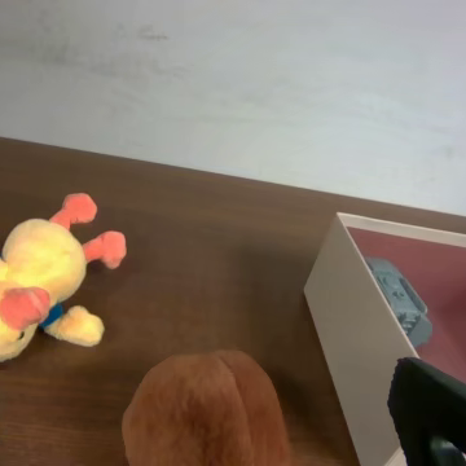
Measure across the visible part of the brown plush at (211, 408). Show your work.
Physical size: about 7.9 cm
Endpoints: (127, 408), (280, 408)
Apparent size = 280 - 127 = 153 px
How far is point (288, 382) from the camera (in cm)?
31.8
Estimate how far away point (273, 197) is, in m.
0.60
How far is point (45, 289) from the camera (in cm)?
29.1
